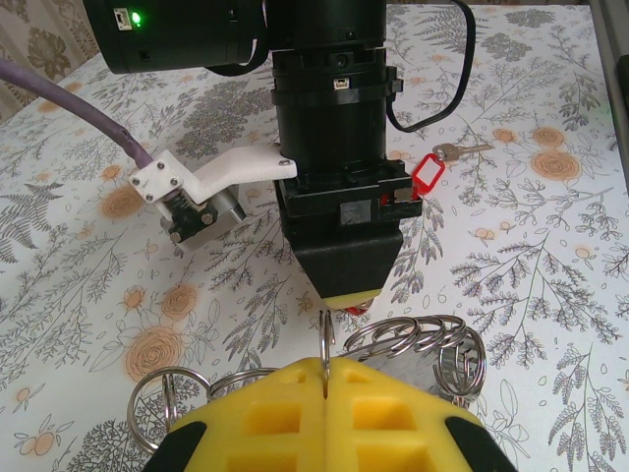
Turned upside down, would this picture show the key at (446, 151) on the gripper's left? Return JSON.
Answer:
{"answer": "yes"}
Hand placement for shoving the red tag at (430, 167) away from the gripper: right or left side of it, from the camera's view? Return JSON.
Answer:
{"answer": "left"}
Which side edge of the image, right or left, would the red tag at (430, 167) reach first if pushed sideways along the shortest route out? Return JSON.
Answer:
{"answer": "right"}
